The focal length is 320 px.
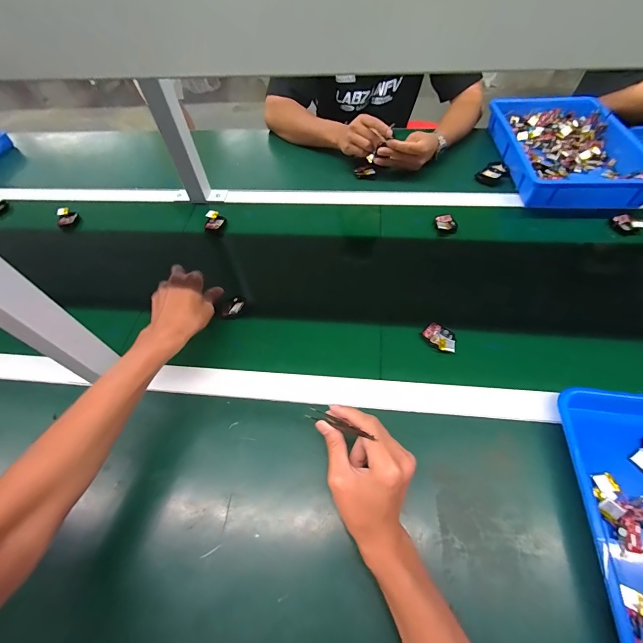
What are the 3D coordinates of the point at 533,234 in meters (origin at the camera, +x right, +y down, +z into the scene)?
(0.399, -0.165, 0.601)

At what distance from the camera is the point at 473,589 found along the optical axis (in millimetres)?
326

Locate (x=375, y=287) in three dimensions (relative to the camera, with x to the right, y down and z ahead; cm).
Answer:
(23.2, -14.5, 136.0)

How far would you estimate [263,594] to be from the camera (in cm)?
32.7

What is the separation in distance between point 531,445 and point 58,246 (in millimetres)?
908

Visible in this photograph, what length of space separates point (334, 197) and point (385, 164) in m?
0.141

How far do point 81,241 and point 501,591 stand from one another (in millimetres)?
897

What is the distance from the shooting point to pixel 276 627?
12.28 inches

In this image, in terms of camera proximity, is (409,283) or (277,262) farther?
(409,283)

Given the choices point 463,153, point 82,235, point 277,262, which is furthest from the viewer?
point 277,262

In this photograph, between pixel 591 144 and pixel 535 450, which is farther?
pixel 591 144

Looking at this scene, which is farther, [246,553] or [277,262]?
[277,262]

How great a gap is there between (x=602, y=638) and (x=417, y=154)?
0.742 m

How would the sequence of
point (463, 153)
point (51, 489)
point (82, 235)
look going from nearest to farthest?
point (51, 489), point (82, 235), point (463, 153)

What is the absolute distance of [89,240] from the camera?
682mm

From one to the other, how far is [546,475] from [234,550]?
14.37 inches

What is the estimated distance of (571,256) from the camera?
1021 millimetres

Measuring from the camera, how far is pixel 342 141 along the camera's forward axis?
71.6cm

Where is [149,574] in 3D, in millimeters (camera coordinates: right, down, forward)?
(-185, 272, 343)

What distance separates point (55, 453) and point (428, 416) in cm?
40.7

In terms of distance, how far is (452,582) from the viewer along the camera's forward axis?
1.080 ft

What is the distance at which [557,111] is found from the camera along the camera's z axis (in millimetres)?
768

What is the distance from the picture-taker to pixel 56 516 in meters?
0.296
